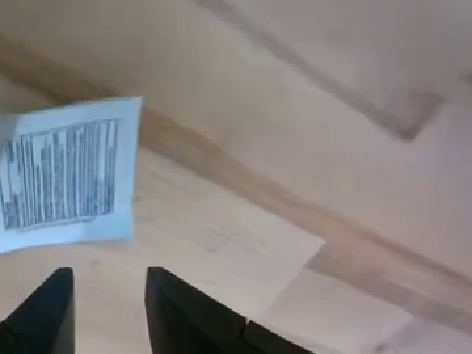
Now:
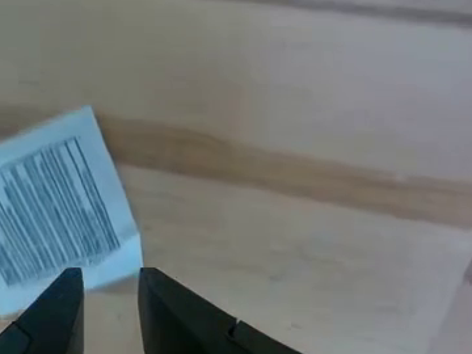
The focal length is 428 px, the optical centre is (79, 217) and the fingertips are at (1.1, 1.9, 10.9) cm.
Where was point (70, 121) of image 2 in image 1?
[119, 105]
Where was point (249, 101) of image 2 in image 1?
[247, 124]
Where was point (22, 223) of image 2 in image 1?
[43, 181]
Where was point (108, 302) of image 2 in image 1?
[88, 252]
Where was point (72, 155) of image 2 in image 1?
[108, 133]
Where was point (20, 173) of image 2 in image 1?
[60, 139]
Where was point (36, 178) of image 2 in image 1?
[70, 146]
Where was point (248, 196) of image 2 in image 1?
[218, 191]
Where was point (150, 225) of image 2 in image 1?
[141, 197]
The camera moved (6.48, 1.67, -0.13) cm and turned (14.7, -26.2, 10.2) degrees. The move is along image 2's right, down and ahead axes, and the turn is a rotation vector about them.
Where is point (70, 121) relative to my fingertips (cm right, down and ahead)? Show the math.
In image 1: (119, 105)
Lens distortion: small
Without the rotation = (119, 105) rotated by (-14.7, 26.2, -10.2) degrees = (321, 185)
Parallax in x = 321 - 70 = 251 px
Pixels from centre = 321 - 79 = 242 px
Depth = (focal length × move right - pixels from centre × move ahead) / parallax = (428 × 6.48 - 242 × (-0.13)) / 251 = (2773.44 - (-31.46)) / 251 = 2804.9 / 251 = 11.2 cm
Right of the camera = (x - centre x) × depth / focal length = (70 - 79) × 11.2 / 428 = -0.2 cm
Down from the camera = (y - centre y) × depth / focal length = (121 - 217) × 11.2 / 428 = -2.5 cm
Offset = (right, down, depth) - fingertips = (-0.2, -2.5, 11.2) - (1.1, 1.9, 10.9) = (-1.3, -4.4, 0.3) cm
Between the fingers? no
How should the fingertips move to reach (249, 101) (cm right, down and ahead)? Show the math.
In image 1: (247, 124)
Lens distortion: small
Without the rotation = (247, 124) rotated by (-14.7, 26.2, -10.2) degrees = (514, 166)
Parallax in x = 514 - 249 = 265 px
Pixels from centre = 514 - 79 = 435 px
Depth = (focal length × move right - pixels from centre × move ahead) / parallax = (428 × 6.48 - 435 × (-0.13)) / 265 = (2773.44 - (-56.55)) / 265 = 2829.99 / 265 = 10.7 cm
Right of the camera = (x - centre x) × depth / focal length = (249 - 79) × 10.7 / 428 = 4.2 cm
Down from the camera = (y - centre y) × depth / focal length = (101 - 217) × 10.7 / 428 = -2.9 cm
Offset = (right, down, depth) - fingertips = (4.2, -2.9, 10.7) - (1.1, 1.9, 10.9) = (3.1, -4.8, -0.2) cm
Between the fingers? no
